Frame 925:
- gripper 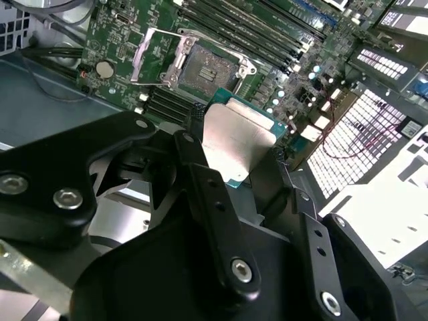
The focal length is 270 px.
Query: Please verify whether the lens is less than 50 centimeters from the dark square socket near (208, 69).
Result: Yes.
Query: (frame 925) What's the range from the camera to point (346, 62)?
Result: ~31.5 centimeters.
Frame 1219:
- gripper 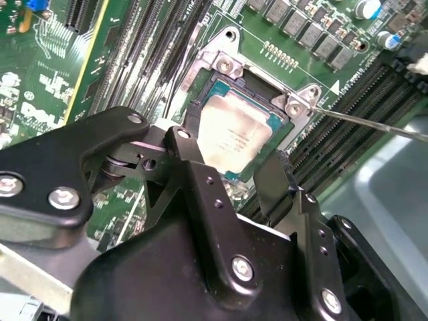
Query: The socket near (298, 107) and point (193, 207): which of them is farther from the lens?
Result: The socket near (298, 107).
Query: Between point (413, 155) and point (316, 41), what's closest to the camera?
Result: Point (316, 41).
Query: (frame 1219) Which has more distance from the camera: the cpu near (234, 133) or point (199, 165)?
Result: The cpu near (234, 133).
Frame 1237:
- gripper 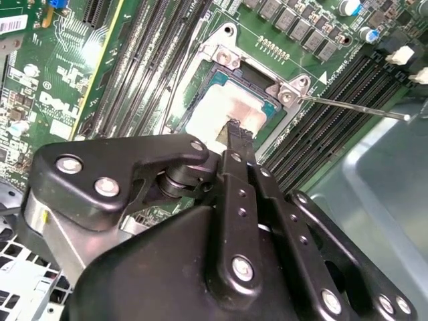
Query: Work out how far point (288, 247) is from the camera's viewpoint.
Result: ~8.1 centimeters.
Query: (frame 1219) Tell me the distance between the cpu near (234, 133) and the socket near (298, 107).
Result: ~3.8 centimeters.
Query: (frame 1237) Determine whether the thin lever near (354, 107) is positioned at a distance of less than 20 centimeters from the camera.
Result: Yes.
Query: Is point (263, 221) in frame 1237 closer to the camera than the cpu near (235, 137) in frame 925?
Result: Yes.
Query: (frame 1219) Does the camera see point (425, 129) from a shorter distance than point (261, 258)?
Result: No.
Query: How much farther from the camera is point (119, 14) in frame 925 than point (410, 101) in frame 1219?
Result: 13.1 centimeters.
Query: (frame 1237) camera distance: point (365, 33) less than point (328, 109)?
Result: Yes.
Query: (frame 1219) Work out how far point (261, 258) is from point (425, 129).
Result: ~14.2 centimeters.
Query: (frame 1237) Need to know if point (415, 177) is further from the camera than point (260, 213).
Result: Yes.
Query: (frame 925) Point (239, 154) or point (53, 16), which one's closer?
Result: Point (239, 154).
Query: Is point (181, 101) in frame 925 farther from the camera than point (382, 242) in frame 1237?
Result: Yes.
